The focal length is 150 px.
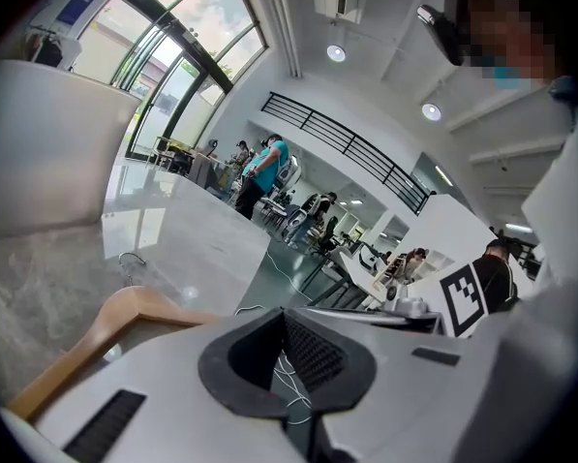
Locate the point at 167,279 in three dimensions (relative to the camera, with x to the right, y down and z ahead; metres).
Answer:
(-0.199, 0.079, 0.190)

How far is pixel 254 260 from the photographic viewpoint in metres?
0.42

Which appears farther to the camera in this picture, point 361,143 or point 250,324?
point 361,143

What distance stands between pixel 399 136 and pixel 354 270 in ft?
16.89

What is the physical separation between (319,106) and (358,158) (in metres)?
2.07

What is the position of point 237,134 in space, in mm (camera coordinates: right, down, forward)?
(-1575, -3103, 3992)

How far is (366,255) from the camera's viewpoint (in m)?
3.48

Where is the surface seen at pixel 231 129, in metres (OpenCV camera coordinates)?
(-1.638, -3.046, 3.648)

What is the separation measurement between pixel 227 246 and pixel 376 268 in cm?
410.2

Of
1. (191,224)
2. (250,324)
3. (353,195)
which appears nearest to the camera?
(250,324)

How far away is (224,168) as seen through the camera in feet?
13.48

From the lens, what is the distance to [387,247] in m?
7.07

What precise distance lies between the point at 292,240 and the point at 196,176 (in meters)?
2.31

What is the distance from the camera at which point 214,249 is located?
34.5cm

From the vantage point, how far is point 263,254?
0.48m

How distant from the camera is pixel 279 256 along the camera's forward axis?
2.49 meters

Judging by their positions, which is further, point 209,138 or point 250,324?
point 209,138

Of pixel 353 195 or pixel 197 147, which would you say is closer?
pixel 197 147

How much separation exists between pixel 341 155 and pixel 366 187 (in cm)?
118.5

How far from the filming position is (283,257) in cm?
256.4

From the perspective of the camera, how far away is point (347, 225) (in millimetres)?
6242

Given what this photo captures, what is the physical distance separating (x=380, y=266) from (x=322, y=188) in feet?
14.22

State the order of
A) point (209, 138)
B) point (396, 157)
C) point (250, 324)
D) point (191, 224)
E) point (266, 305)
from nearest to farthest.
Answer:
point (250, 324) → point (191, 224) → point (266, 305) → point (209, 138) → point (396, 157)
